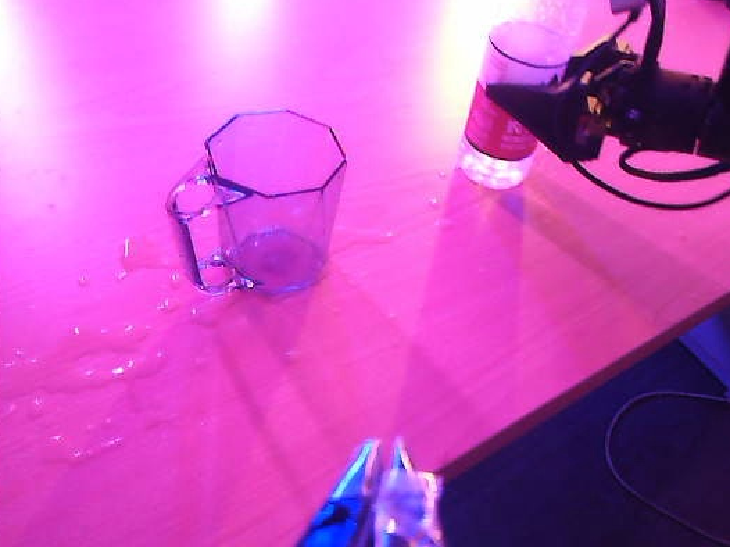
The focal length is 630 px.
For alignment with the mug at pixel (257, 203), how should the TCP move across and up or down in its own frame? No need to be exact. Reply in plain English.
To center the mug at pixel (257, 203) on the tool axis, the gripper moves 10 centimeters to the left and 9 centimeters down.
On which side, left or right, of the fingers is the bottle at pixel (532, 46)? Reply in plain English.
To grasp the bottle at pixel (532, 46), the jaws have to slide right.
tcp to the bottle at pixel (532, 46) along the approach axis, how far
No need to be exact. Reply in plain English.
The bottle at pixel (532, 46) lies ahead of the gripper tips, along the gripper axis, by 39 centimeters.
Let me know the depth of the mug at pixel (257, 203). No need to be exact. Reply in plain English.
From where the picture was taken, the mug at pixel (257, 203) is about 36 centimeters away.
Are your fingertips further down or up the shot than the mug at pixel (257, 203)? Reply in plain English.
The fingertips are further down in the shot.
